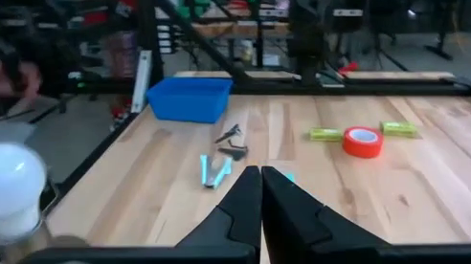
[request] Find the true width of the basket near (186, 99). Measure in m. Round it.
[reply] 0.16 metres
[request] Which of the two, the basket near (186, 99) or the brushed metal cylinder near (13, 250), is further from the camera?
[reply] The basket
